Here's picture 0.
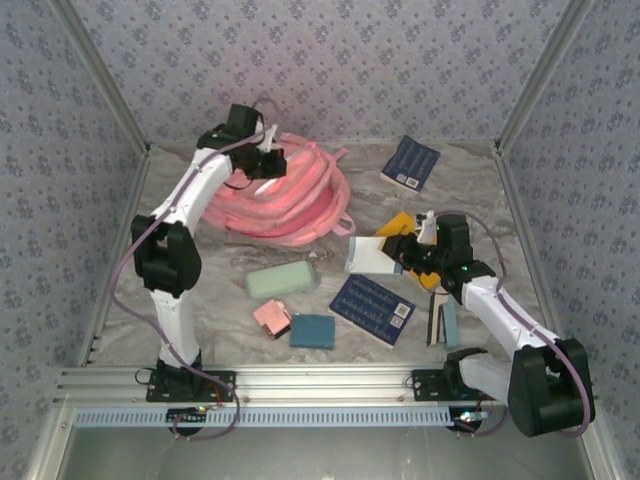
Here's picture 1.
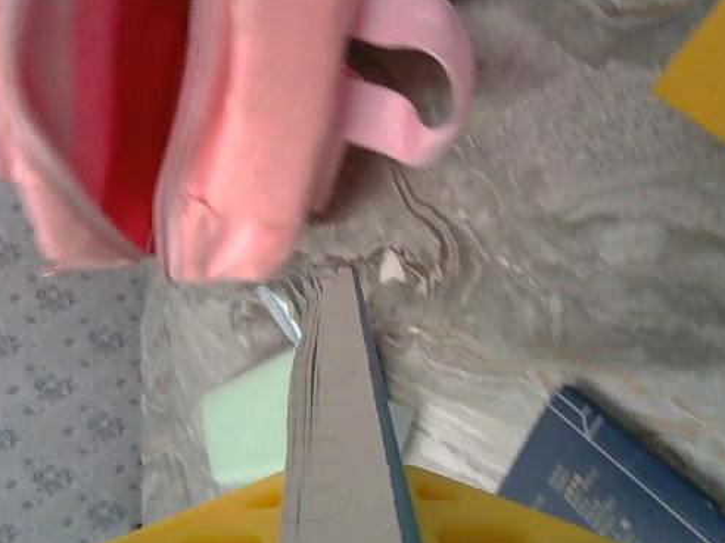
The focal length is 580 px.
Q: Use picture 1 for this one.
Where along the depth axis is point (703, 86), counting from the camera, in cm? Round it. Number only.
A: 16
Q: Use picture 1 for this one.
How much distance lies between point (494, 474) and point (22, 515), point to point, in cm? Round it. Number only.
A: 67
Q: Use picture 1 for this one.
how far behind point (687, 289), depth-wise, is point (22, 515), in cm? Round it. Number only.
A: 49
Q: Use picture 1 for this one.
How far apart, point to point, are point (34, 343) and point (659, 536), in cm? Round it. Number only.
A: 73
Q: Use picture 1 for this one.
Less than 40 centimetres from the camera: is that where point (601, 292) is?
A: yes
